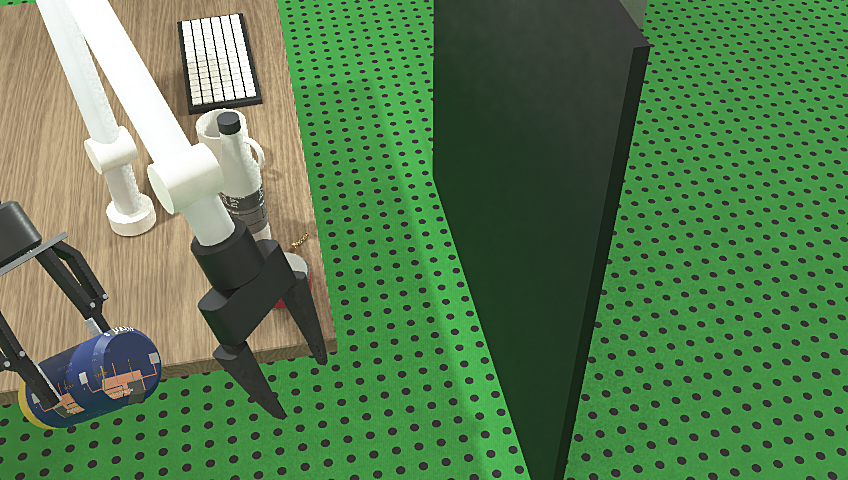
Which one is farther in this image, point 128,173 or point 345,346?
point 345,346

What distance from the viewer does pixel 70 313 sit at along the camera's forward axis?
127.4cm

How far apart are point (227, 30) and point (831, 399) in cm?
147.1

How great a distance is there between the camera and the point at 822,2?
3.10m

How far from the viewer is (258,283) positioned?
3.159 ft

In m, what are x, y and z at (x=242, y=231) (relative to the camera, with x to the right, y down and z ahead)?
(-0.185, -0.009, 0.925)

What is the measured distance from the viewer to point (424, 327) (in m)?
2.08

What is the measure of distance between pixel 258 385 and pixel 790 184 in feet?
6.17

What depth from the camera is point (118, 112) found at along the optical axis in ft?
5.28

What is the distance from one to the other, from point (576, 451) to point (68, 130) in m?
1.15

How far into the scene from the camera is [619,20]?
3.368 feet

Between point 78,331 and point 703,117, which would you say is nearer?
point 78,331

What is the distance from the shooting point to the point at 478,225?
6.374ft

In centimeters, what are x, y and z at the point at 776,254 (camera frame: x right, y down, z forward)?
(87.3, 3.6, 224.1)

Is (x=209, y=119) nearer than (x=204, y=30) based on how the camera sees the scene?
Yes

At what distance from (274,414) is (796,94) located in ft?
7.29

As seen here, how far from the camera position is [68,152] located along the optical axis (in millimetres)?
1528
